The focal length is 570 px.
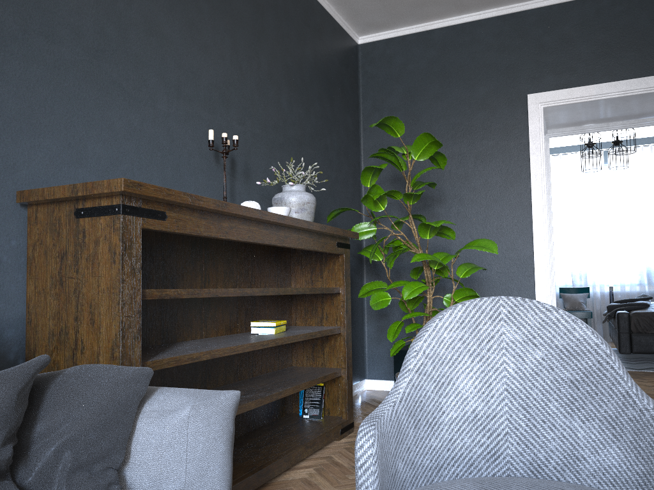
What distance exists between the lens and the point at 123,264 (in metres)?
1.69

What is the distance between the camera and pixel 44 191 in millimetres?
1775

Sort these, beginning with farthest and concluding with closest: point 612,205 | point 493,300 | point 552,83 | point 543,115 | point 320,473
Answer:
point 612,205 → point 543,115 → point 552,83 → point 320,473 → point 493,300

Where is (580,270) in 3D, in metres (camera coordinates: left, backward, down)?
(-3.70, -8.27, 0.24)

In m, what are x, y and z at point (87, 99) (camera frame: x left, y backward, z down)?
(0.90, -2.14, -0.58)

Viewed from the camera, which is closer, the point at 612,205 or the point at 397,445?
the point at 397,445

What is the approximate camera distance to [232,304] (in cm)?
289

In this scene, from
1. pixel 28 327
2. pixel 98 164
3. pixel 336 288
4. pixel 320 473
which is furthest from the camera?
pixel 336 288

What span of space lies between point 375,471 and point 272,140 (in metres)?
2.65

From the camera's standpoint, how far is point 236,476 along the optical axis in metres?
2.27

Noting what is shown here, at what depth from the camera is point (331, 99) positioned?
14.1ft

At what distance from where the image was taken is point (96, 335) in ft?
5.61

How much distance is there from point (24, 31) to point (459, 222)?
3.33 metres

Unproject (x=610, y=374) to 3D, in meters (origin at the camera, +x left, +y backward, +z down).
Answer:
(-0.60, -1.19, 0.25)

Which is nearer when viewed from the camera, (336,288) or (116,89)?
(116,89)

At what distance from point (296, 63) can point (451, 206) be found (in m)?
1.66

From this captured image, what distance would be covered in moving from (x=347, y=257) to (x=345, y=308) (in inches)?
11.9

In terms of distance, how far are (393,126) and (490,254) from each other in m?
1.41

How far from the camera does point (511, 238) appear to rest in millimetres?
4306

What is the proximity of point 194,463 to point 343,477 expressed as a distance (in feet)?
4.65

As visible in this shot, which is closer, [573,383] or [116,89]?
[573,383]

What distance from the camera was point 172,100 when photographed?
259cm

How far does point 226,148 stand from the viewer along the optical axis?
9.13ft
